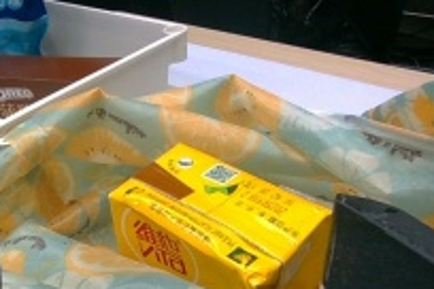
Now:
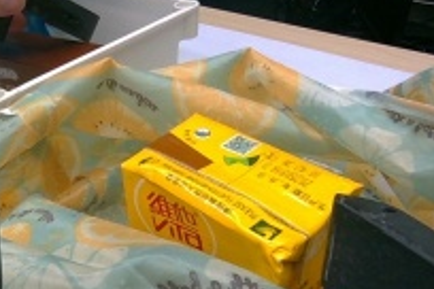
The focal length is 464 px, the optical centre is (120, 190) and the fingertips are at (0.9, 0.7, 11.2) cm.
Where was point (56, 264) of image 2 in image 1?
out of view
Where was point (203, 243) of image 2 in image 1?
[186, 268]
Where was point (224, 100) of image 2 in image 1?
[209, 126]
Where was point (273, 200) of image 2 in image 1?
[249, 228]
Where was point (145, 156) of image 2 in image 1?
[131, 186]
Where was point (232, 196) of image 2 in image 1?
[211, 224]
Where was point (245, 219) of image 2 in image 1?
[223, 247]
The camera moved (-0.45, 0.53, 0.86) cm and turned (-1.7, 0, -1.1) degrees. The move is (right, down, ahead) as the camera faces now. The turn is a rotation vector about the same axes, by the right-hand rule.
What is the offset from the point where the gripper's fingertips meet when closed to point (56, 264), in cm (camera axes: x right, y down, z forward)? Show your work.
In image 1: out of view, so can't triangulate
Depth by eye ≈ 12.5 cm
Right of the camera = (x - centre x) · depth / focal length = (56 - 120) · 12.5 / 464 = -1.7 cm
Down from the camera = (y - centre y) · depth / focal length = (264 - 190) · 12.5 / 464 = 2.0 cm
From the fingertips = (right, down, depth) - fingertips = (-1.7, 2.0, 12.5) - (0.9, 0.7, 11.2) = (-2.6, 1.3, 1.3) cm
Between the fingers? maybe
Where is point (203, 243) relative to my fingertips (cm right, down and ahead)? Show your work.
In image 1: (186, 268)
Lens distortion: small
Corrected for the turn = (186, 268) rotated by (1.7, 0, 1.1) degrees = (184, 255)
Shift in x = 184 - 203 = -19 px
Pixels from centre = 184 - 120 = 64 px
Depth = (focal length · move right - pixels from centre · move ahead) / shift = (464 · (-0.45) - 64 · 0.86) / (-19) = (-208.8 - 55.04) / (-19) = -263.84 / (-19) = 13.9 cm
Right of the camera = (x - centre x) · depth / focal length = (203 - 120) · 13.9 / 464 = 2.5 cm
Down from the camera = (y - centre y) · depth / focal length = (243 - 190) · 13.9 / 464 = 1.6 cm
From the fingertips = (right, down, depth) - fingertips = (2.5, 1.6, 13.9) - (0.9, 0.7, 11.2) = (1.6, 0.9, 2.7) cm
Between the fingers? no
